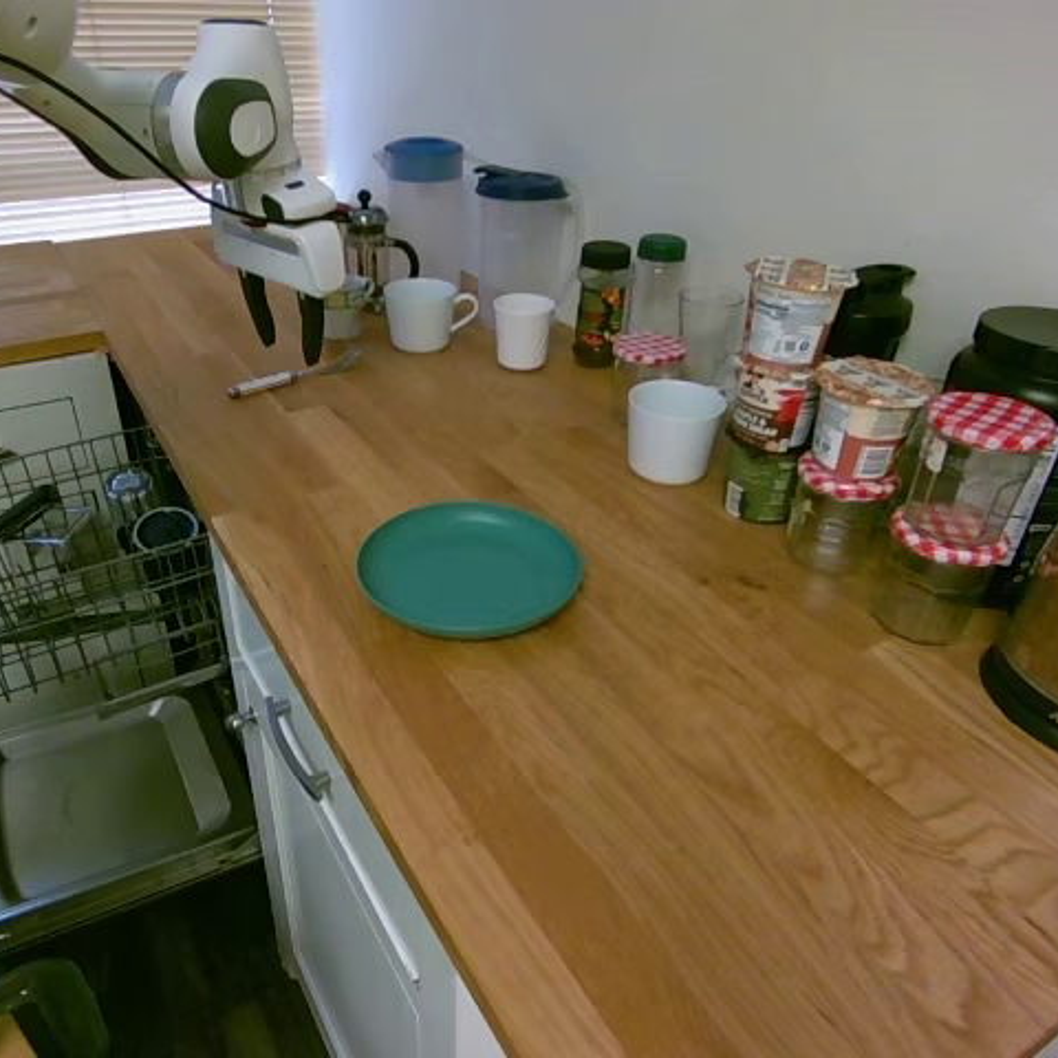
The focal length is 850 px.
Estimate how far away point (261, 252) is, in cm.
94.0
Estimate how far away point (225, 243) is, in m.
0.984
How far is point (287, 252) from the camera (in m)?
0.904
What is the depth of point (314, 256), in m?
0.874
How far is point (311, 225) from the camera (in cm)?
87.1
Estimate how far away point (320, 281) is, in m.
0.889
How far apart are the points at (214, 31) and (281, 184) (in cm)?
14.3
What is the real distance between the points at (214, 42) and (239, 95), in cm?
6.6
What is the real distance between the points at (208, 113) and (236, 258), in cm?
24.2
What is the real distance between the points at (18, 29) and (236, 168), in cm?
24.8
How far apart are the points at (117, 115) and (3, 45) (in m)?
0.219
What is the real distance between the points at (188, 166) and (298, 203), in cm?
11.6
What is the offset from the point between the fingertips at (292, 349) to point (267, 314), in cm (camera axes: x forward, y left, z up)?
0.2, 3.0, 4.3
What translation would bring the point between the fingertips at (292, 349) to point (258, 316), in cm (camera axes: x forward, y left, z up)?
-0.2, 4.0, 3.9
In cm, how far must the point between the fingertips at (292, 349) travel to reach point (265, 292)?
7.3
